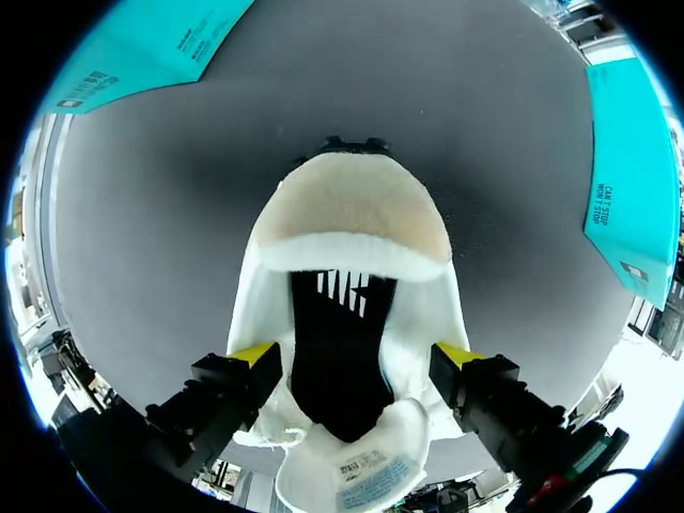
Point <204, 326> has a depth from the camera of 177 mm.
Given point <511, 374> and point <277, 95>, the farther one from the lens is point <277, 95>.
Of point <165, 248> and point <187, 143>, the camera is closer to point <187, 143>.
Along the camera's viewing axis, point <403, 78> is 123 mm out.
